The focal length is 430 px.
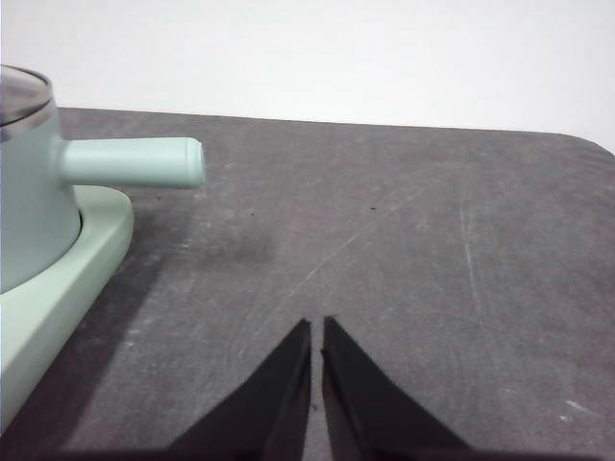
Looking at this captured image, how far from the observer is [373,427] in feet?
0.235

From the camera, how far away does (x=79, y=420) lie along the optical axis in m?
0.236

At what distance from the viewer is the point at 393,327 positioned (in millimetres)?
310

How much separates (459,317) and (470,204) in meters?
0.197

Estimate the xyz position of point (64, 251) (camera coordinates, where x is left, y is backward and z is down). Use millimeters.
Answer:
(155, -271, 14)

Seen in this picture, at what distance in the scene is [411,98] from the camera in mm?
693

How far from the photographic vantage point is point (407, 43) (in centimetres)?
65.3

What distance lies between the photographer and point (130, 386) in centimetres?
25.7

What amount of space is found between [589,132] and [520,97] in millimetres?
137

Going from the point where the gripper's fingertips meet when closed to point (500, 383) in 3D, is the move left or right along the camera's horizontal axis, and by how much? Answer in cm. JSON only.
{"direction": "right", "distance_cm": 11.5}

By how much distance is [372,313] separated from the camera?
321 millimetres

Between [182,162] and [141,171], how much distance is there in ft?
0.079

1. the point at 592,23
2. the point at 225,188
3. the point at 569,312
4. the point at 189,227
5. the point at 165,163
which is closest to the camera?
the point at 165,163

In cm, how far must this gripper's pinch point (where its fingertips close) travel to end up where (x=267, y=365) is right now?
3.2

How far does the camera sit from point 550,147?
65.8 centimetres

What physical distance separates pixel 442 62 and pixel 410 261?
0.416 meters

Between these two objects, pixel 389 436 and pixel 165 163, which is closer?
pixel 389 436

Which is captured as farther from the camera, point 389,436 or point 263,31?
point 263,31

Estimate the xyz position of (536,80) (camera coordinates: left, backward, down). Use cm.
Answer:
(-34.2, -67.4, -23.1)

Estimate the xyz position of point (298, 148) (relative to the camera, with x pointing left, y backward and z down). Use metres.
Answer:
(0.024, -0.605, -0.113)

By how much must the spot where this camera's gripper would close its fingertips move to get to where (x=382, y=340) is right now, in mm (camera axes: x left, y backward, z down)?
(-46, -175, 47)

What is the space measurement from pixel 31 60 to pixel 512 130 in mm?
775

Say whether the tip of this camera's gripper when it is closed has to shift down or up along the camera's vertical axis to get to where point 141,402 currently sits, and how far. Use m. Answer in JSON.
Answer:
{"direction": "down", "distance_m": 0.069}

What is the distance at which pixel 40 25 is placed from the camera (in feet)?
2.137

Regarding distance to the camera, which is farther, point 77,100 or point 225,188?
point 77,100

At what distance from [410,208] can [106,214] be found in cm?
29.7

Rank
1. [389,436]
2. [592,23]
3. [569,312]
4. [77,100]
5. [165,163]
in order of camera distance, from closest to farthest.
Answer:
[389,436], [165,163], [569,312], [592,23], [77,100]
